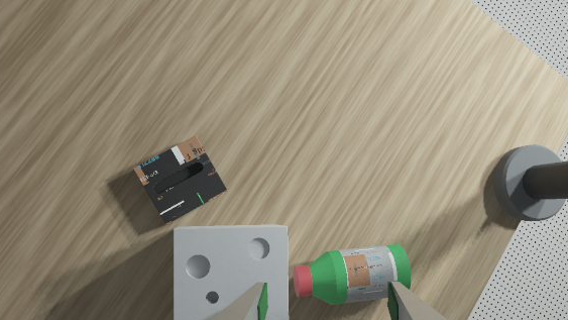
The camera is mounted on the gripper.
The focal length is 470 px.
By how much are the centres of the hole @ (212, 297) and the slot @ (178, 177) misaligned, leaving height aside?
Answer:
11 centimetres
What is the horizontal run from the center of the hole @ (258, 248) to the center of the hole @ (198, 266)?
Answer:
5 centimetres
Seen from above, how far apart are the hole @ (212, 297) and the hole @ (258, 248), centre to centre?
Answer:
6 centimetres
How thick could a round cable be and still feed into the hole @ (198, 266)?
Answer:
2 centimetres
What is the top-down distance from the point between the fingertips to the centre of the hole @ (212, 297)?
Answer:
6 centimetres
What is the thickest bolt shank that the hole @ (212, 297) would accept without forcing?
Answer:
1 centimetre
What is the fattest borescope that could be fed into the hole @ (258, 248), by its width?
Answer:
2 centimetres
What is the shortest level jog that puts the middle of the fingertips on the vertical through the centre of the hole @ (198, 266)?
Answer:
5 centimetres
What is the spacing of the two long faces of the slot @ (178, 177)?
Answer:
1 centimetre
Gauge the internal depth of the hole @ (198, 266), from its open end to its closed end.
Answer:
1 centimetre
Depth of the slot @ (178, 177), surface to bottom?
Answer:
1 centimetre
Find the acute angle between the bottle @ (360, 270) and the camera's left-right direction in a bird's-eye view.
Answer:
4°
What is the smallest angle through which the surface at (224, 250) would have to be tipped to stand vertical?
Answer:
90°
